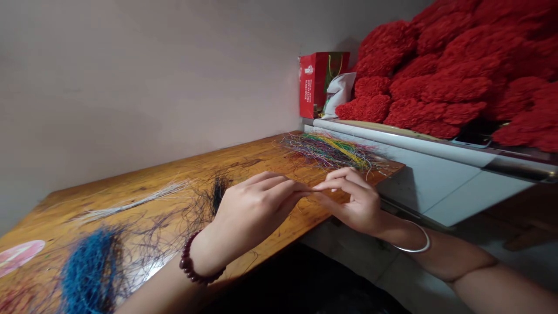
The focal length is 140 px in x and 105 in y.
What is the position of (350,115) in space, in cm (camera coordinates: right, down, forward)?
(35.3, -29.9, 71.5)

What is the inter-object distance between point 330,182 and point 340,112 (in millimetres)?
717

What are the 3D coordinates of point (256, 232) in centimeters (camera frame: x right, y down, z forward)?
(-2.7, 9.9, 13.9)

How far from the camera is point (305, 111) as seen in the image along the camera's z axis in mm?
929

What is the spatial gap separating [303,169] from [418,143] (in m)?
0.464

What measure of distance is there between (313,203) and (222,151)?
2.003 feet

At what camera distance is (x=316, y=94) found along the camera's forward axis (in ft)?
2.608

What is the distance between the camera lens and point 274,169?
0.586 meters

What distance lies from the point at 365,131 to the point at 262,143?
547 millimetres

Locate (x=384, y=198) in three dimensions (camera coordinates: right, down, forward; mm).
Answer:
(560, 288, 758)

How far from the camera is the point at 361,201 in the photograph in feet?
0.558

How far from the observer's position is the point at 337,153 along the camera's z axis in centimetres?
56.1

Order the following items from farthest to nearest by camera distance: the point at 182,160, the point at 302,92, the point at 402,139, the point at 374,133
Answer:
the point at 302,92 → the point at 182,160 → the point at 374,133 → the point at 402,139

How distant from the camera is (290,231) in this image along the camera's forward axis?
342mm

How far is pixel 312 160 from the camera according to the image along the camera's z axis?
62.4 cm

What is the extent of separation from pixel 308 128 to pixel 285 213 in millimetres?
928

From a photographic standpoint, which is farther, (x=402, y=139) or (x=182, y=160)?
(x=182, y=160)

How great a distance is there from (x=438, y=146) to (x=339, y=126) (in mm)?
407

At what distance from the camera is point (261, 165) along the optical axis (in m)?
0.623

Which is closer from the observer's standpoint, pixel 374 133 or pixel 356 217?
pixel 356 217

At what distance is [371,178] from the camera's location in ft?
1.629

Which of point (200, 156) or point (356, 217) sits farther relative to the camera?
point (200, 156)

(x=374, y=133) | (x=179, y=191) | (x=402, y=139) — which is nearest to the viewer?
(x=179, y=191)
